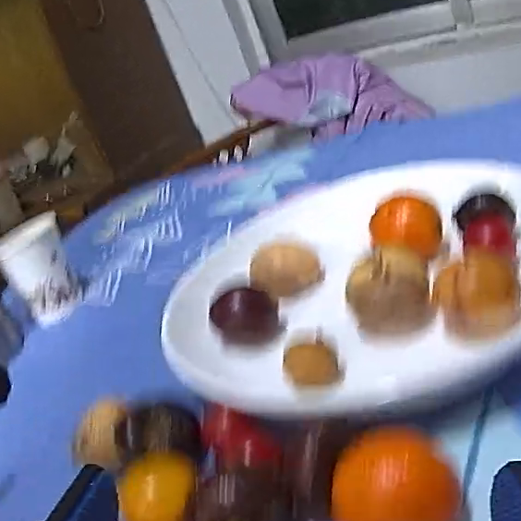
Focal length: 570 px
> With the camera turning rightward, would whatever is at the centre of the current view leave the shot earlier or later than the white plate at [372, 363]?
earlier
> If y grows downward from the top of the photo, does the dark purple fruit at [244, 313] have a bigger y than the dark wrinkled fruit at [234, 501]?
no
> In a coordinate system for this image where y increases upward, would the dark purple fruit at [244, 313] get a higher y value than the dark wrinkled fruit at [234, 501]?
yes
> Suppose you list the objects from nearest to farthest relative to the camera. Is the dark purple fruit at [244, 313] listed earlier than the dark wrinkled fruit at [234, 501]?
no
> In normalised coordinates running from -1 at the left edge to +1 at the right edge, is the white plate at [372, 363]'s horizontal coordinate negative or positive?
positive
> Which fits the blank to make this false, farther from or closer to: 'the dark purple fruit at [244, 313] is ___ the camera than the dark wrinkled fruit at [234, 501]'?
closer to
